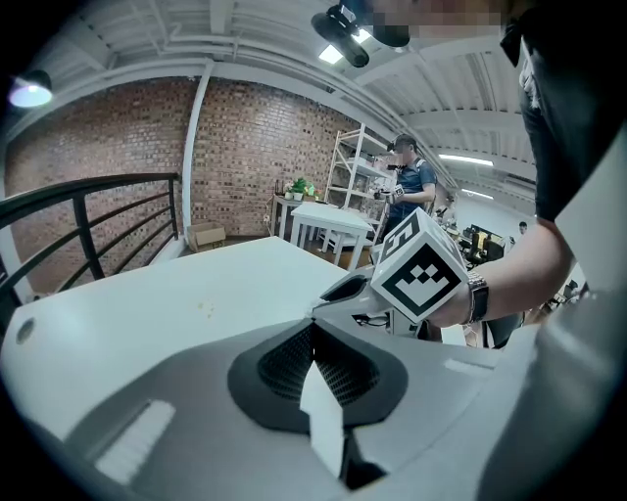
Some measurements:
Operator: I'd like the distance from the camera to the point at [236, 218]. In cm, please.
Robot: Around 203 cm
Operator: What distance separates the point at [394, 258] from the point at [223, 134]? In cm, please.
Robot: Around 237 cm
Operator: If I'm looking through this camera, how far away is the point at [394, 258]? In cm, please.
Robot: Around 12 cm
